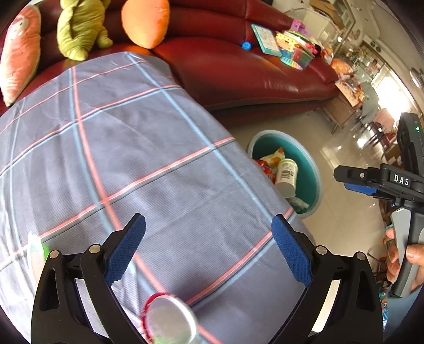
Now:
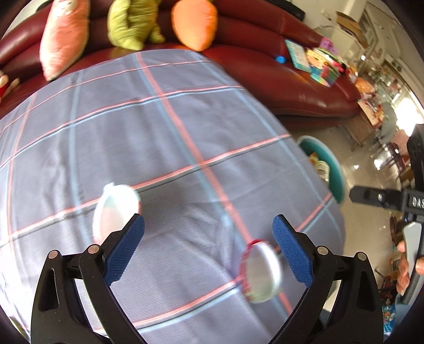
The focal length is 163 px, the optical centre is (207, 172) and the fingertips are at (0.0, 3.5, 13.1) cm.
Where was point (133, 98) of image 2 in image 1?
[55, 126]
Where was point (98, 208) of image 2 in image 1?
[28, 254]
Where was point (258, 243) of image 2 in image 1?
[160, 298]
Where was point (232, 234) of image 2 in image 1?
[137, 281]
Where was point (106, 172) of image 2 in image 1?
[32, 217]
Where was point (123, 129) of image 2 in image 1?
[44, 166]
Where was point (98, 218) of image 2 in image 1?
[30, 262]
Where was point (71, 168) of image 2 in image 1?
[12, 213]
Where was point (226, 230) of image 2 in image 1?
[131, 276]
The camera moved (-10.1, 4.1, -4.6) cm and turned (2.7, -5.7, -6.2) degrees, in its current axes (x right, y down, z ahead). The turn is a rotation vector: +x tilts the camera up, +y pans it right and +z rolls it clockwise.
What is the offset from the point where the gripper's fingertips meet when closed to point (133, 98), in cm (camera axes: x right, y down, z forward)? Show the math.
In image 1: (55, 126)
Lens distortion: too large to triangulate
Estimated depth ~ 26.0 cm
Right of the camera ~ -13.8 cm
Down from the camera ~ -13.9 cm
From the fingertips = (right, down, depth) - fingertips = (-13.8, -13.9, 26.0) - (0.0, 3.5, 13.1) = (-13.8, -17.4, 12.9) cm
Between the fingers? no
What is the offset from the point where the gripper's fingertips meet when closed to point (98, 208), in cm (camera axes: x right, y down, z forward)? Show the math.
In image 1: (28, 254)
Lens distortion: too large to triangulate
Estimated depth ~ 14.5 cm
Right of the camera ~ -11.7 cm
Down from the camera ~ 3.9 cm
From the fingertips = (right, down, depth) - fingertips = (-11.7, 3.9, 14.5) - (0.0, 3.5, 13.1) = (-11.7, 0.4, 1.4) cm
Between the fingers? no
